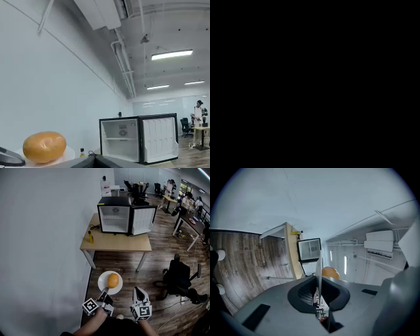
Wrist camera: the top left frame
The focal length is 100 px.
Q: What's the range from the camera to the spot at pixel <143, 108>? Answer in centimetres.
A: 473.8 cm
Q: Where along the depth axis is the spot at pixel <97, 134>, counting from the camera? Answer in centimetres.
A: 142.9 cm
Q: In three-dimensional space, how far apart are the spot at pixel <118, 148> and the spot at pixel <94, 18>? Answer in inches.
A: 73.9 in
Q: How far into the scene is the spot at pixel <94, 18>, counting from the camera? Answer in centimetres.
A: 149.6 cm
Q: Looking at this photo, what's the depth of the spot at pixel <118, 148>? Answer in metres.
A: 0.958 m
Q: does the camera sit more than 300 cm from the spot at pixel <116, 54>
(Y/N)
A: N
